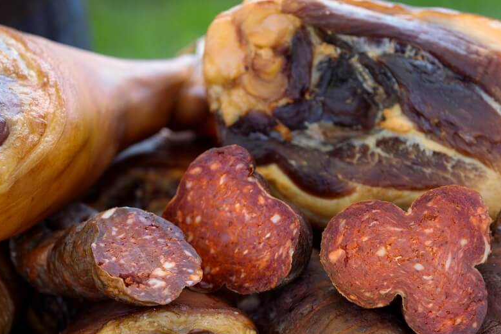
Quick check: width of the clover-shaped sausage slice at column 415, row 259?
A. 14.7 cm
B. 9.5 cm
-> B. 9.5 cm
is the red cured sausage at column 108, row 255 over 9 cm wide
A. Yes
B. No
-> B. No
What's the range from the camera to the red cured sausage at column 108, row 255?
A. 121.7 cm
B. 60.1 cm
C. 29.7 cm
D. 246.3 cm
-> B. 60.1 cm
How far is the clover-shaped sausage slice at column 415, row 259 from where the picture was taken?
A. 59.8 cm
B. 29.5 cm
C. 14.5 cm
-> A. 59.8 cm
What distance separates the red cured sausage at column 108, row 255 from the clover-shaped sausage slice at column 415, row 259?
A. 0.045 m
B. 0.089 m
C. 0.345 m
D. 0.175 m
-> D. 0.175 m
